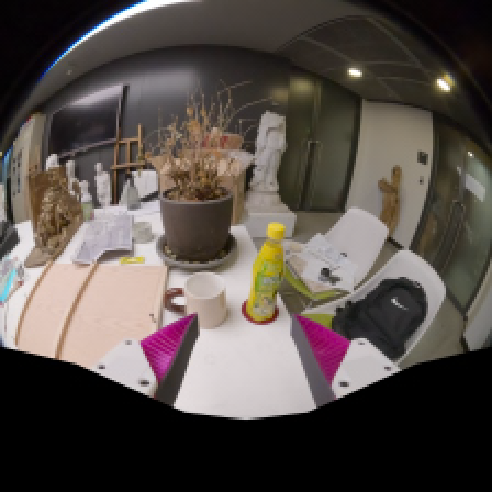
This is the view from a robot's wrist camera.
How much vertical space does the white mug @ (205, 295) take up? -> It stands 93 millimeters high.
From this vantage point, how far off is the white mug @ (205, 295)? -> The camera is 435 millimeters from the white mug @ (205, 295).
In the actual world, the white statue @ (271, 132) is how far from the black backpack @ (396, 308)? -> Best guess: 2114 millimeters.
